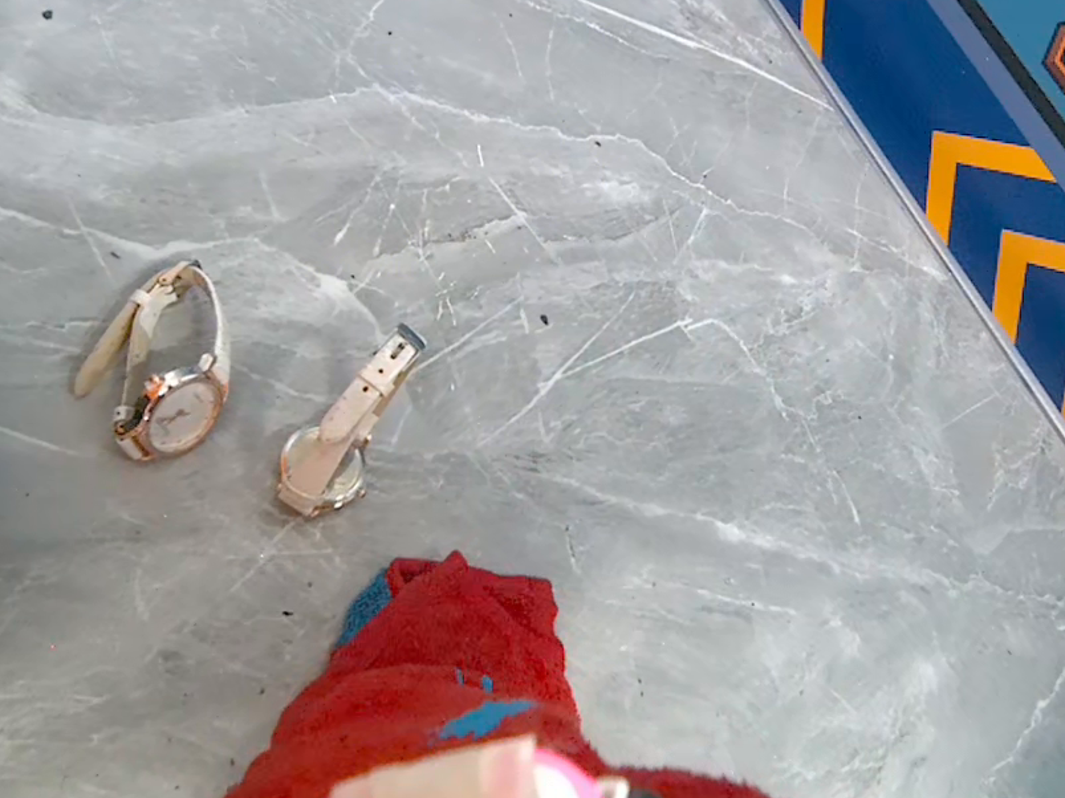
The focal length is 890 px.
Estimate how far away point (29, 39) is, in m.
0.34
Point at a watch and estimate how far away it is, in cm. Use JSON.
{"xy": [167, 414], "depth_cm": 29.3}
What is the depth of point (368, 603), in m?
0.31
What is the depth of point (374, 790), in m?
0.08
